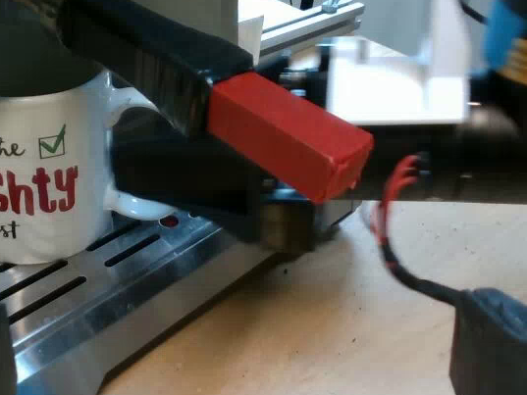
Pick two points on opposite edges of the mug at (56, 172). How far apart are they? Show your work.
Real span ≈ 11.3 cm
Opposite edges: (23, 23), (75, 253)
Apparent span = √((75 - 23)² + (253 - 23)²) = 236 px
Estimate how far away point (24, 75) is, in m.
0.28
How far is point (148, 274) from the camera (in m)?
0.30
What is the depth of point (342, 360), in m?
0.34
